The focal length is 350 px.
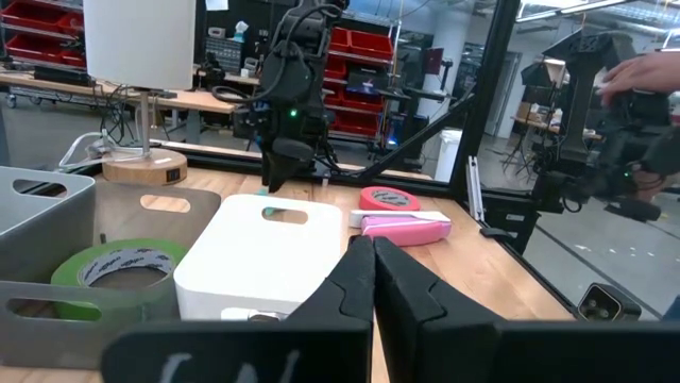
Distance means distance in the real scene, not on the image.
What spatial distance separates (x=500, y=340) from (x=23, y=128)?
4.56 meters

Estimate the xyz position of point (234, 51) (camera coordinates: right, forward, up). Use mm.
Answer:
(-1493, 4701, 1969)

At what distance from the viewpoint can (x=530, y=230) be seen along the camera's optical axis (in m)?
0.85

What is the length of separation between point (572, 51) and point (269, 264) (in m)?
0.78

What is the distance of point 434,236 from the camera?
568 millimetres

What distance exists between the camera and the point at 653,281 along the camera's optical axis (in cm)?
260.9

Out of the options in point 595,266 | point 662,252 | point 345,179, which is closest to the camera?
point 345,179

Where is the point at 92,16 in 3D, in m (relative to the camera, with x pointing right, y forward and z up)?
(-0.382, 0.519, 0.272)

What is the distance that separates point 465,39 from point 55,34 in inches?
203.69

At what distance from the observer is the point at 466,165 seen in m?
0.79

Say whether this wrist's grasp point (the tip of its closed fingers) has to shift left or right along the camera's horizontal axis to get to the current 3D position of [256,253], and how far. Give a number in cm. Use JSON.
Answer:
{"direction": "left", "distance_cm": 8.7}

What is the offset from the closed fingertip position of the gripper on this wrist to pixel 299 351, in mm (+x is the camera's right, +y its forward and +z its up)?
(-14, -75, 3)

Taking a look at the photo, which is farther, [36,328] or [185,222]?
[185,222]

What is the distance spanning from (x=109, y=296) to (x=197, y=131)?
2357 mm

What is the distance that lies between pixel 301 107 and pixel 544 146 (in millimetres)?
662

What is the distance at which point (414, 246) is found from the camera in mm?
554

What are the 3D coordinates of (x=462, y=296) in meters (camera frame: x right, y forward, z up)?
(0.024, 0.068, -0.020)

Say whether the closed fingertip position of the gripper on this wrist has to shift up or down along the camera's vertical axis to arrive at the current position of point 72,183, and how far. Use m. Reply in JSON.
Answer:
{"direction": "up", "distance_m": 0.032}

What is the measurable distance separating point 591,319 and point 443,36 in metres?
4.58

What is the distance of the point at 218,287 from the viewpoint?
253 millimetres

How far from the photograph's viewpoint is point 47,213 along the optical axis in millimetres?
311

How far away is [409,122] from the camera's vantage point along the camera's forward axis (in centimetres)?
457.7

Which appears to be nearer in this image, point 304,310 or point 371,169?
point 304,310

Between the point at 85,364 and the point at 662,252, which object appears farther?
the point at 662,252

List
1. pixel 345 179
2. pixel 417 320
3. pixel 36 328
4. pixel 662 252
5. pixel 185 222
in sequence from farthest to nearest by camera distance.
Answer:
pixel 662 252 > pixel 345 179 > pixel 185 222 > pixel 36 328 > pixel 417 320

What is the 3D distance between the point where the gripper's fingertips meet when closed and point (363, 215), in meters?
0.44

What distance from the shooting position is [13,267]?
0.28m
